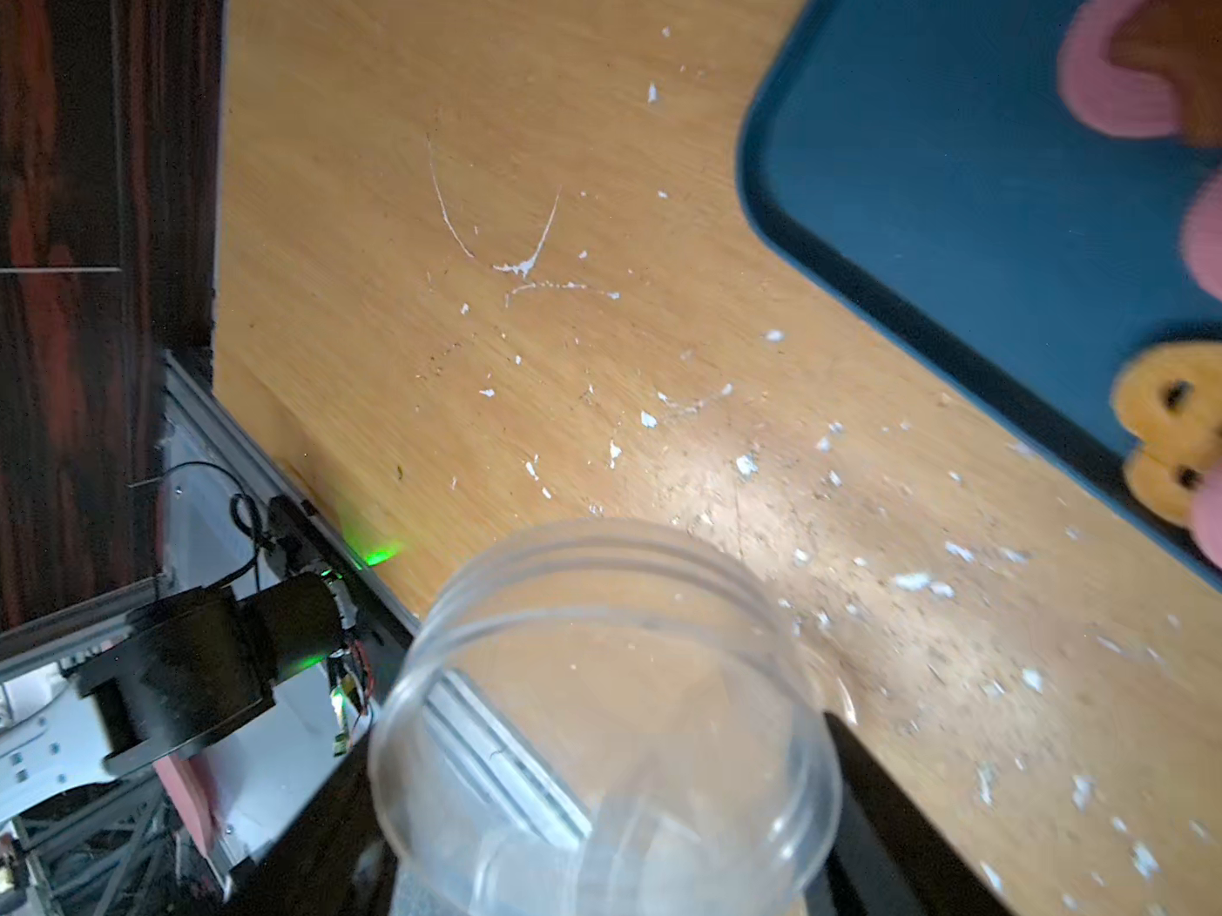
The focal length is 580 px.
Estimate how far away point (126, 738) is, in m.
0.34
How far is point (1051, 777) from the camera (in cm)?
20.4
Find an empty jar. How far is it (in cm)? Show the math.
Location: (605, 711)
Edges: (373, 730), (828, 730)
Size in pixels = 828 - 373 = 455 px
Real size ≈ 6.0 cm
Distance from the camera = focal length · real size / size in pixels = 580 · 6.0 / 455 = 7.6 cm
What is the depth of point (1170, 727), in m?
0.18
